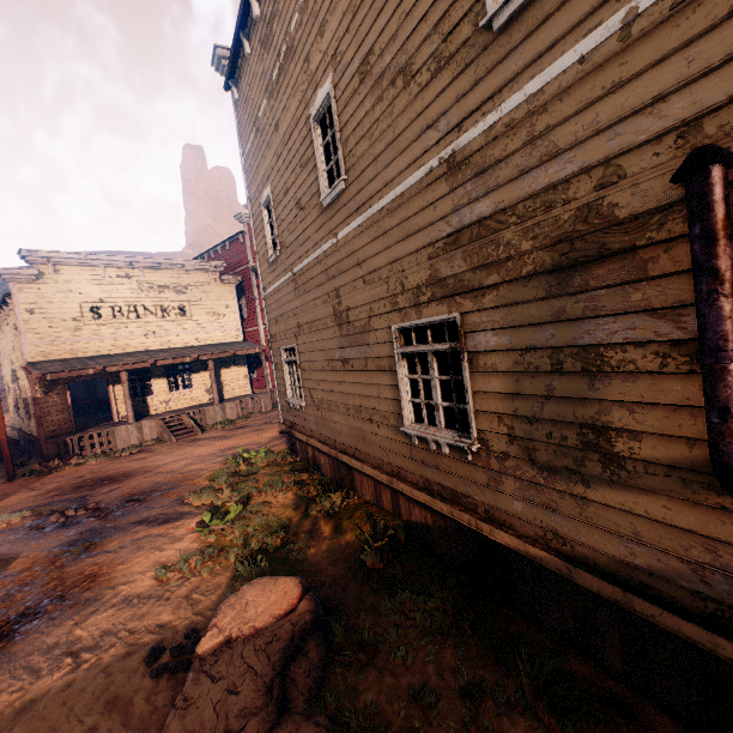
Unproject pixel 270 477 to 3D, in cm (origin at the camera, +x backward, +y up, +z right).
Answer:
(-1009, -290, -253)

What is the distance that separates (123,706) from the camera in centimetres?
377

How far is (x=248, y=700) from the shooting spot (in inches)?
134

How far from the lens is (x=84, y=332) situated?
1749cm

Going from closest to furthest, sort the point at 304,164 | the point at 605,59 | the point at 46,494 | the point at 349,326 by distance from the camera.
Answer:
the point at 605,59 < the point at 349,326 < the point at 304,164 < the point at 46,494

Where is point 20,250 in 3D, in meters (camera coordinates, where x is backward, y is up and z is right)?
(-15.82, 4.81, -14.36)

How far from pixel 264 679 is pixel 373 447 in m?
3.57

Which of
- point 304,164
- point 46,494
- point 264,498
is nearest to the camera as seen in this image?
point 304,164

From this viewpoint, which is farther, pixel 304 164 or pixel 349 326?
pixel 304 164

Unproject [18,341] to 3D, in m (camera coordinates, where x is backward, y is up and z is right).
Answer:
(-16.50, 1.07, -15.04)

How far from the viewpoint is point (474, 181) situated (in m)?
3.75

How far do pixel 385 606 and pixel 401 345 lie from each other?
10.6 feet

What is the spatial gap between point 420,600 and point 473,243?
4.13 m

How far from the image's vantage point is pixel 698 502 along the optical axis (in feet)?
8.23

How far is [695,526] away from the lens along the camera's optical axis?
2549mm

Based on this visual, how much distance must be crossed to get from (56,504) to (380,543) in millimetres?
9793

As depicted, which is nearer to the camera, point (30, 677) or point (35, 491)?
point (30, 677)

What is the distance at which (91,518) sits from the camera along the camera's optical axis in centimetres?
897

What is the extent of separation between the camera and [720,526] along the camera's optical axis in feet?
7.98

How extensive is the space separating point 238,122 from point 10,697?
505 inches

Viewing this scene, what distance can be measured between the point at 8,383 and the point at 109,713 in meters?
25.0

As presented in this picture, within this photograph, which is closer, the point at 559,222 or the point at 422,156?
the point at 559,222

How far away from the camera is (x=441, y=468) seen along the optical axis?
16.2ft
